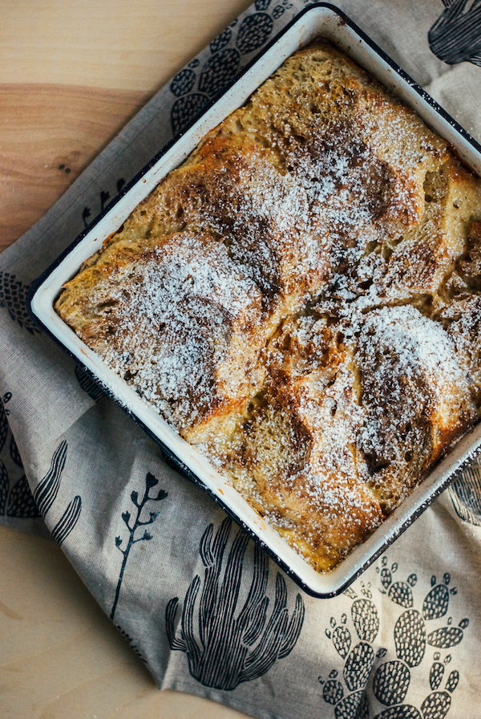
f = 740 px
### How much distance separates the camera from the bread piece @ (174, 327)?
Approximately 42.1 cm

### Find the depth of point (3, 558).
Approximately 48.6 cm

### camera to point (43, 615) distance pls
Approximately 48.6 cm

### How far are point (43, 615) and the bread piece @ (174, 327) from each other?
Approximately 21.7 cm

### How far into the scene is point (134, 97), counting from the camera?
Approximately 48.3 cm

### Measure the straight-line distance from point (35, 168) to point (3, 558).
Approximately 25.5 cm

### If I'm looking through this camera, how far away is point (35, 168)?
Approximately 48.1 cm

